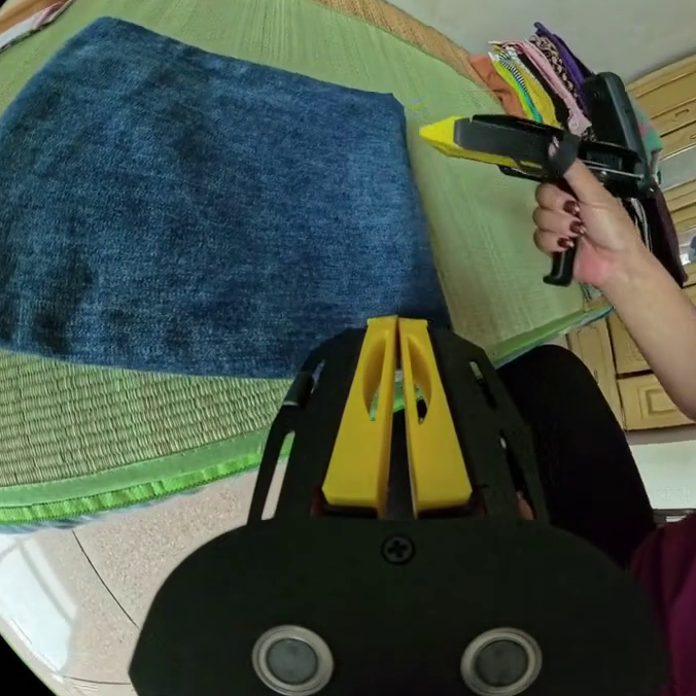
true distance the spot at pixel 238,442 to the spot at pixel 644,412: 332.1 cm
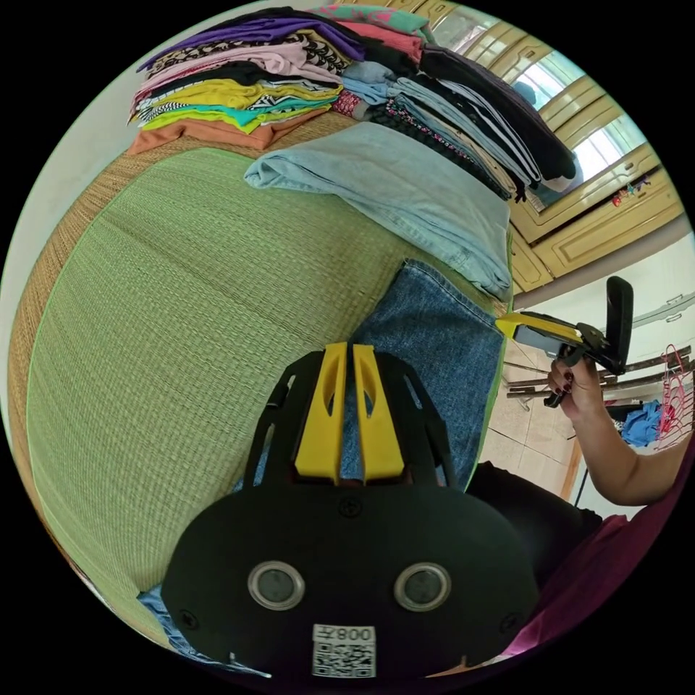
true distance the spot at pixel 302,247 to the spot at pixel 217,210: 23.2 cm
